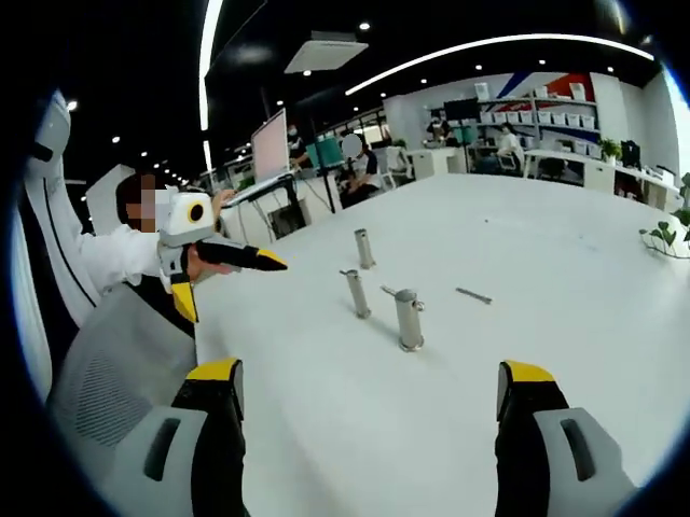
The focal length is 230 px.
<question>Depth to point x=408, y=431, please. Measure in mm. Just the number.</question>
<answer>139</answer>
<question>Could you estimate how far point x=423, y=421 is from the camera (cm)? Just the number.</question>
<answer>14.3</answer>
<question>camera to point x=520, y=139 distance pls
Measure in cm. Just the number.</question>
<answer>336.1</answer>
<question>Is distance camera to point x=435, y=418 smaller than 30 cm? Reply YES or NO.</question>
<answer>YES</answer>
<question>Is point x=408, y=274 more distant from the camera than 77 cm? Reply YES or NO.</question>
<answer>NO</answer>
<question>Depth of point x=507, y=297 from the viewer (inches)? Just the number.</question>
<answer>9.2</answer>
